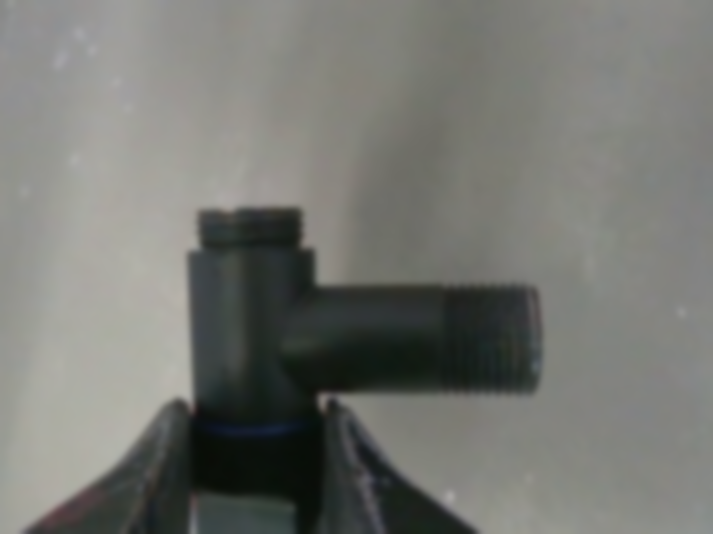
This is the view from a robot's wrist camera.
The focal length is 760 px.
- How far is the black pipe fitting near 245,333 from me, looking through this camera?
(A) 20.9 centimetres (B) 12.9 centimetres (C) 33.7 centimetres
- (B)
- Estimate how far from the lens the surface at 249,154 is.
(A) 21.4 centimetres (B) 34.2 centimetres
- (A)
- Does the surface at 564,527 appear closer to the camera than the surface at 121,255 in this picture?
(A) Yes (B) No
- (A)
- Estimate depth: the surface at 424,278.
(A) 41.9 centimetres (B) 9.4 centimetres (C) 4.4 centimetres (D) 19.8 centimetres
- (D)
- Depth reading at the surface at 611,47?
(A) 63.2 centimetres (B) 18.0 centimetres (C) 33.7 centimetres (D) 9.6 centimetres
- (B)
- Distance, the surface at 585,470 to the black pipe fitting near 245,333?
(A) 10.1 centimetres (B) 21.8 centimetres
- (A)
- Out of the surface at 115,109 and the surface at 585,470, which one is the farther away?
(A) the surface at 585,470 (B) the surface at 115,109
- (B)
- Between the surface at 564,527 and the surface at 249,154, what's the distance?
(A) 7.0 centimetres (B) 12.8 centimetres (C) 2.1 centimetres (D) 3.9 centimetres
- (B)
